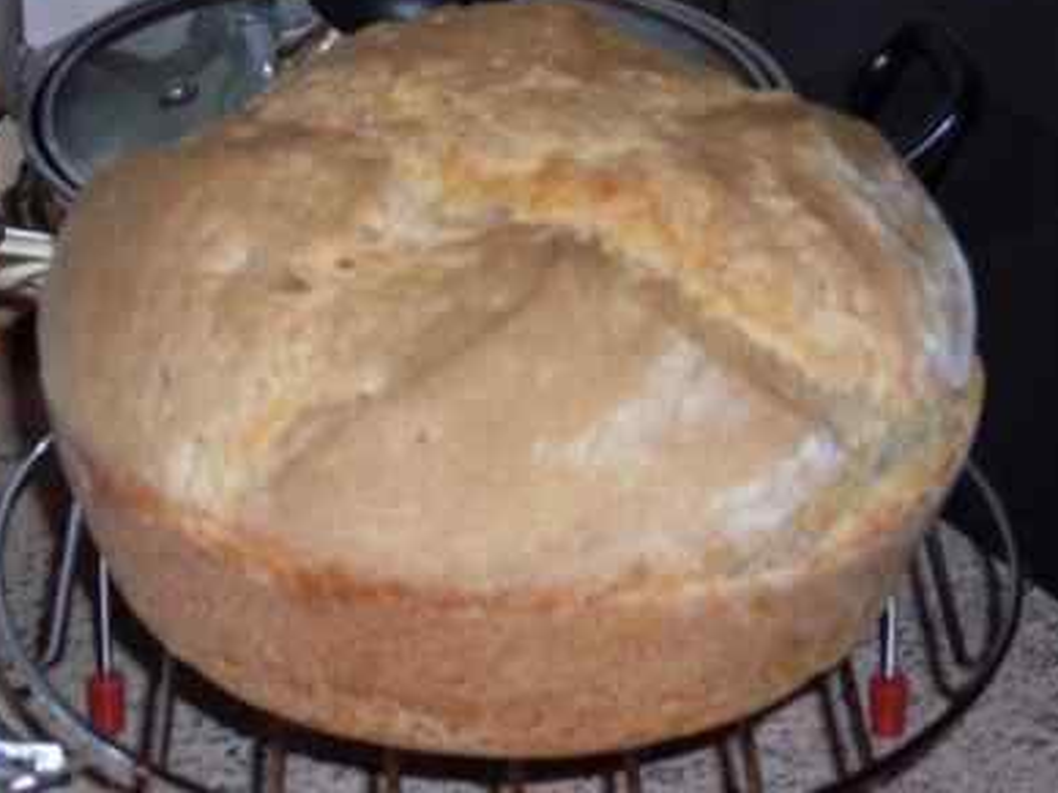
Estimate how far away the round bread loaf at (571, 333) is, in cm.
57.4
